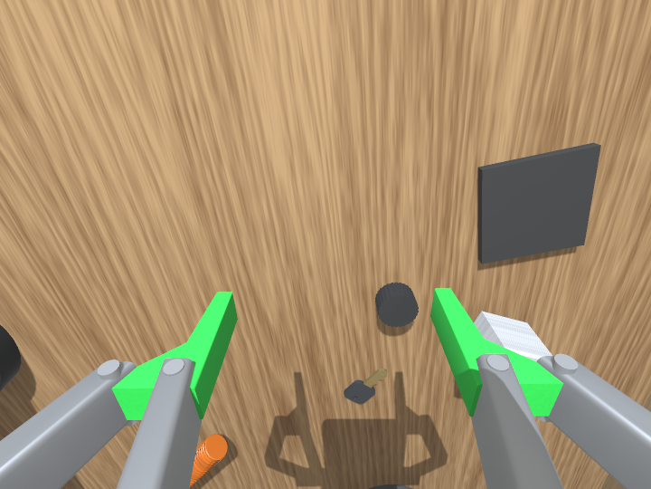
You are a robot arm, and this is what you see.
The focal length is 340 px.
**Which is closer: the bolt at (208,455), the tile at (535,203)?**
The bolt at (208,455) and the tile at (535,203) differ in depth, and the closer of them is the tile.

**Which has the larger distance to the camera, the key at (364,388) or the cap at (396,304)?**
Between the key at (364,388) and the cap at (396,304), the greater distance from the camera belongs to the key.

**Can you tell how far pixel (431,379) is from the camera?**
Pixel (431,379) is at a depth of 10.1in.

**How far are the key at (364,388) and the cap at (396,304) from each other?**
Going straight from the key at (364,388) to the cap at (396,304) covers 3.5in.

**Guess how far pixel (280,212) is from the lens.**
From the lens, pixel (280,212) is about 7.5in away.

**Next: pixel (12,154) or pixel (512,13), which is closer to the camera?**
Comparing pixel (12,154) with pixel (512,13), the nearer to the camera is pixel (512,13).

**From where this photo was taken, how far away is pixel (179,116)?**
Pixel (179,116) has a depth from the camera of 6.5in.

